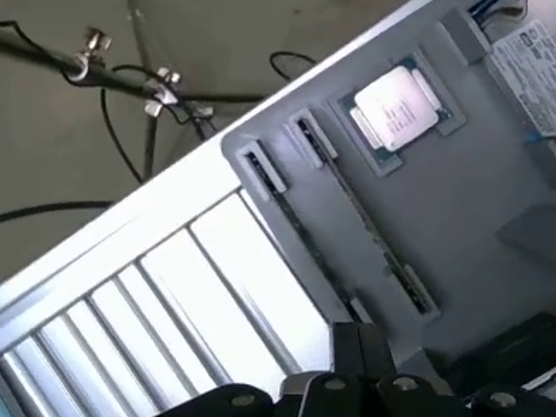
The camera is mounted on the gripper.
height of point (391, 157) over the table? 0.019 meters
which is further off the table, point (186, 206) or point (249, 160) point (249, 160)
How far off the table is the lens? 0.360 meters
